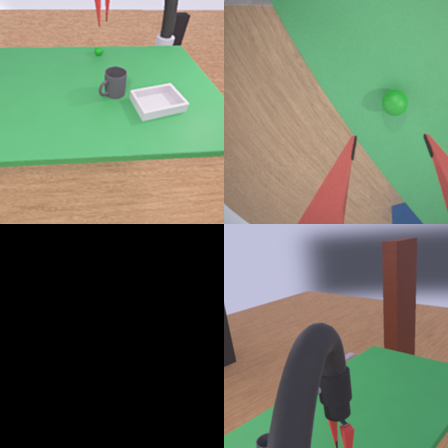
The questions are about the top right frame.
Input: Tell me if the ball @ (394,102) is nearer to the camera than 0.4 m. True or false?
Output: true
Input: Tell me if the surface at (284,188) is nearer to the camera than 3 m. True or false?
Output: true
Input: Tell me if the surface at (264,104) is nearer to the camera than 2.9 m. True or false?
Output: true
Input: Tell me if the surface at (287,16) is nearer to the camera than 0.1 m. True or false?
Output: false
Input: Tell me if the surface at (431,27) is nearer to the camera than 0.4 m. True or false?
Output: true
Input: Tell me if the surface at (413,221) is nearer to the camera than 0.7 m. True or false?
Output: false
